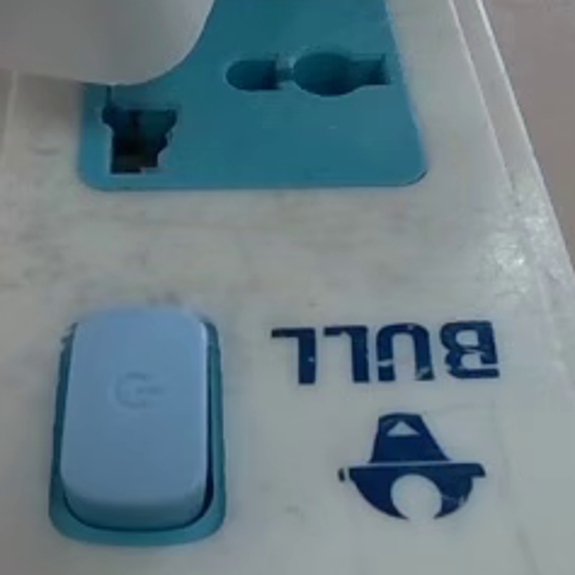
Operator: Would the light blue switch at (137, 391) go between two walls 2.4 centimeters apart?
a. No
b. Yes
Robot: b
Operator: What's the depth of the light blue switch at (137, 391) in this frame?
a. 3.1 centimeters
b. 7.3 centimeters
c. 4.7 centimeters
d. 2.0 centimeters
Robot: b
